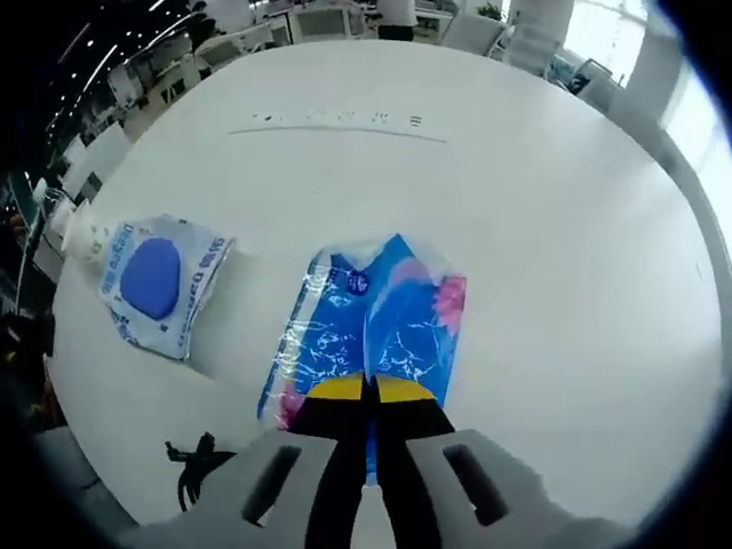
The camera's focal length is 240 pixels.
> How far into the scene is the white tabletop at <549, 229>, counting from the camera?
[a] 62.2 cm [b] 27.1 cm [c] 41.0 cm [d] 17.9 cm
d
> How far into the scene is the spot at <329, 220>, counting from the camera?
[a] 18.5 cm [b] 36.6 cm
a
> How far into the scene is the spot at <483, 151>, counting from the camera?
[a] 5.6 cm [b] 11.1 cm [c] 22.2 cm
c
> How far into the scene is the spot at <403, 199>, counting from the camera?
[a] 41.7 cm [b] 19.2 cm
b
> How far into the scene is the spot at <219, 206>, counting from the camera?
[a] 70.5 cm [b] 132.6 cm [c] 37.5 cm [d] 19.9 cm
d
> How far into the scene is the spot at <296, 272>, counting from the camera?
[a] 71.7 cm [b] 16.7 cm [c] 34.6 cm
b
